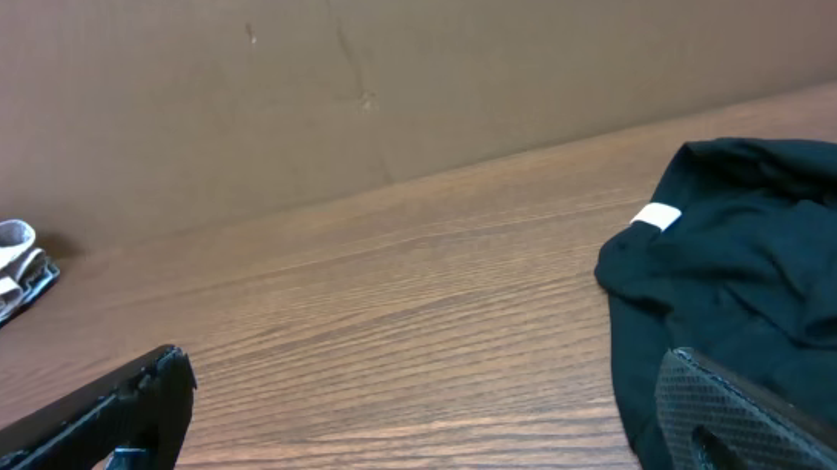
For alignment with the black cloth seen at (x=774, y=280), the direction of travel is right.
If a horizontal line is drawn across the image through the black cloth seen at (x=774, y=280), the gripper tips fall below it.
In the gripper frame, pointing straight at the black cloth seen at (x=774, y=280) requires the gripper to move down.
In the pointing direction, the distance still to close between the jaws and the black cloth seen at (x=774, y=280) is 0.17 metres.
